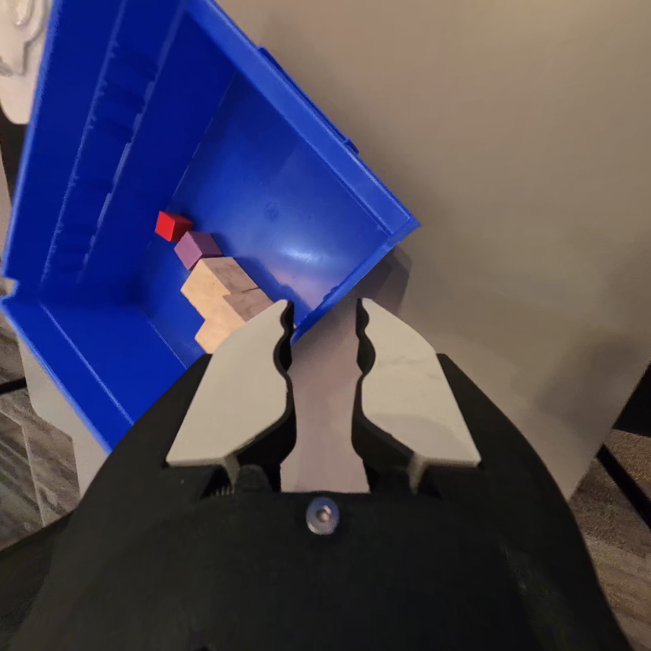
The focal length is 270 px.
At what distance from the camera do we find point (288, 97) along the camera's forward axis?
6.07 inches

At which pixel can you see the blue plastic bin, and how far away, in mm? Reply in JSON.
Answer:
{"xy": [116, 352], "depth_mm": 281}

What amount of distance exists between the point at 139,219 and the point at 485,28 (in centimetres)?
30.1

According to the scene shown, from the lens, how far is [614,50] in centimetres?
14.0

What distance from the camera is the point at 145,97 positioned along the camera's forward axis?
19.2 cm

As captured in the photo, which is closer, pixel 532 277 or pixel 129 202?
pixel 532 277

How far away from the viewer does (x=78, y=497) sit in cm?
225.6

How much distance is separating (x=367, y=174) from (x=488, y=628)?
163 millimetres

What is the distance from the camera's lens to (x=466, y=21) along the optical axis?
0.159 metres

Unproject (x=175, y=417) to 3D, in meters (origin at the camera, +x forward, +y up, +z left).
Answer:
(0.071, -0.024, 0.039)

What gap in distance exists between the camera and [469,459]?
2.43 inches

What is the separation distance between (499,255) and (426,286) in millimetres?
49

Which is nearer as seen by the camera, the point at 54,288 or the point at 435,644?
the point at 435,644

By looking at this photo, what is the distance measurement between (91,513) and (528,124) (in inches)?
9.76

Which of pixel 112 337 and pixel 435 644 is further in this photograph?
pixel 112 337

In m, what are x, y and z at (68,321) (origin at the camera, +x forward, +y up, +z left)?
(0.271, 0.004, 0.254)

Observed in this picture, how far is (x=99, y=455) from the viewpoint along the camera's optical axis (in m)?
0.488

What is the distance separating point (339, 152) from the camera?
0.150 m
